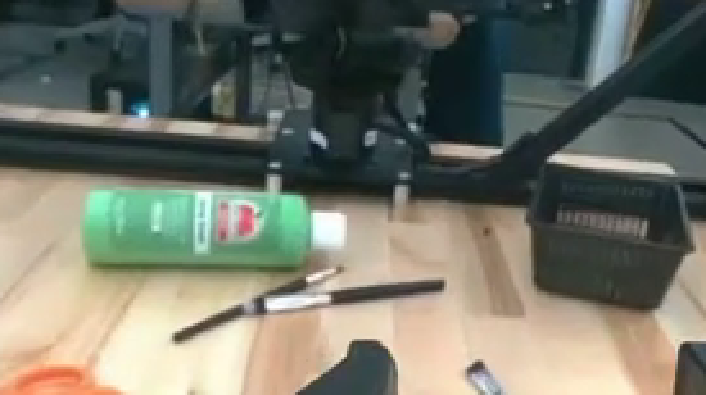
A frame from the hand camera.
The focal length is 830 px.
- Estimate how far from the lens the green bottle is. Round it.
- 52 cm
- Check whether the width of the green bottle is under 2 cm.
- no
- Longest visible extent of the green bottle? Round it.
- 16 cm
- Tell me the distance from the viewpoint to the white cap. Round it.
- 56 cm
